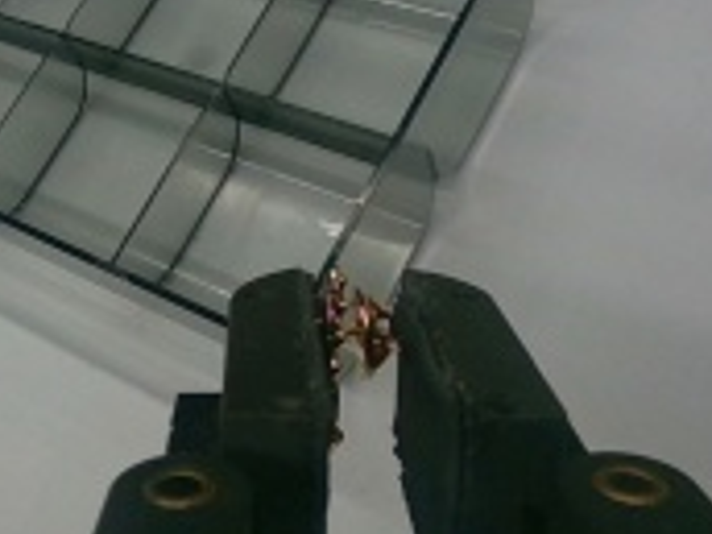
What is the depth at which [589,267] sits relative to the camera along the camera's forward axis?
21.8cm

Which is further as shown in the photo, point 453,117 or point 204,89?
point 204,89

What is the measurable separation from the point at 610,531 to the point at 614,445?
0.462 ft

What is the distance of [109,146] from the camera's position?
265 millimetres

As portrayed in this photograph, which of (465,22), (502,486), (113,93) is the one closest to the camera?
(502,486)

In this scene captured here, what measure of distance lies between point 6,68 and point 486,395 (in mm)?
258

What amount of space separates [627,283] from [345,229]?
2.78 inches

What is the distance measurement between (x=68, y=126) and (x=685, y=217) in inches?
6.93

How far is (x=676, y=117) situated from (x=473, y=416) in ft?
0.57

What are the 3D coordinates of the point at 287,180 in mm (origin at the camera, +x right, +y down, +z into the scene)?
(-19, -24, 246)

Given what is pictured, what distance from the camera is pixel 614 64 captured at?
0.24 meters

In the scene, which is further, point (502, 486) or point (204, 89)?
point (204, 89)

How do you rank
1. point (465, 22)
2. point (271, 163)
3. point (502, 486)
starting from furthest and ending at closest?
point (271, 163) → point (465, 22) → point (502, 486)

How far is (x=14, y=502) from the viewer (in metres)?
0.23

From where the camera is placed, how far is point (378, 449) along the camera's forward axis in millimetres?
212

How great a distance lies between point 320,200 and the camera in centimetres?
24.2

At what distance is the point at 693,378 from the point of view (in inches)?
7.98

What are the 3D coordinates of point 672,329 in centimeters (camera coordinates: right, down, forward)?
(7.0, 1.4, 20.8)

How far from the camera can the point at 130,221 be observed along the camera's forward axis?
0.835 feet

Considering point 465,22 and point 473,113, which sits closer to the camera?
point 465,22

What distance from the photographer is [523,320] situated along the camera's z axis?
21.6 cm

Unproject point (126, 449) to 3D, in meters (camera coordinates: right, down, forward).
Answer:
(-0.059, 0.047, 0.226)

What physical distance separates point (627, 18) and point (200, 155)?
0.12 meters
